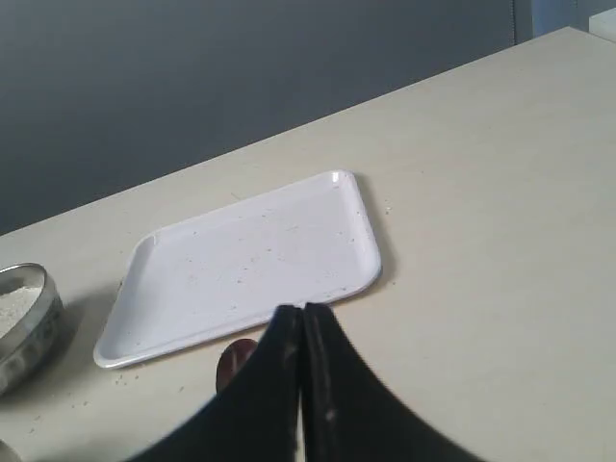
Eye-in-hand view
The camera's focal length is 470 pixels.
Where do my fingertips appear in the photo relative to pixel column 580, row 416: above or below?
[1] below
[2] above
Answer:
[2]
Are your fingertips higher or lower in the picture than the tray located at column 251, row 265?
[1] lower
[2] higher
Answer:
[1]
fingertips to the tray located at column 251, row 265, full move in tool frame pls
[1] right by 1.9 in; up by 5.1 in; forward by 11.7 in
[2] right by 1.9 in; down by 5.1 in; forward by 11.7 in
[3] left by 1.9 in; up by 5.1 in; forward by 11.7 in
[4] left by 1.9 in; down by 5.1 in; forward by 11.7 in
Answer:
[4]
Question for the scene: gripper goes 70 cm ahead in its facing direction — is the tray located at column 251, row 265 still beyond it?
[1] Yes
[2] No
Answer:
[2]
